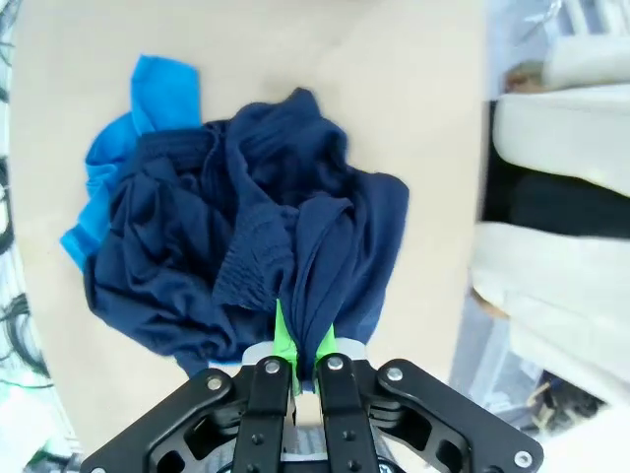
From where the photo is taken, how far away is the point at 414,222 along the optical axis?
0.402 metres

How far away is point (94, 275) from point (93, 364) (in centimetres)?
19.6

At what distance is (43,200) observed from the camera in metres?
0.341

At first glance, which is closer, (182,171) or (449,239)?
(182,171)

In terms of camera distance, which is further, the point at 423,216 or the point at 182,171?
the point at 423,216

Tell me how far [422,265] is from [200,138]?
0.286 metres

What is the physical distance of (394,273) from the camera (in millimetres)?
412

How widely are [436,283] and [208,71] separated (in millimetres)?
361

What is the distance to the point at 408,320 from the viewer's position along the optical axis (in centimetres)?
42.9

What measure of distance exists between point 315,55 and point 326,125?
104 millimetres

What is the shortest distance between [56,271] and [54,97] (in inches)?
8.42

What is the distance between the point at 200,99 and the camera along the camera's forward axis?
0.343 m

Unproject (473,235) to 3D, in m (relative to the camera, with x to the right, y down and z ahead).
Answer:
(0.192, -0.006, 0.415)

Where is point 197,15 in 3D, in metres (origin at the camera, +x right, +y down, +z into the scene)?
(-0.133, -0.247, 0.323)

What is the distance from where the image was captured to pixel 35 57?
11.86 inches

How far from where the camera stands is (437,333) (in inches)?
17.28

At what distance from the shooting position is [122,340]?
0.389 meters

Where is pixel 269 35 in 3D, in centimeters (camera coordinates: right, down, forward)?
(-5.3, -21.9, 33.8)

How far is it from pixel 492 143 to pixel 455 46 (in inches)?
5.00

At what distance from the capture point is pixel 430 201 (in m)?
0.399

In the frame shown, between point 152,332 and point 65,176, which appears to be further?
point 65,176
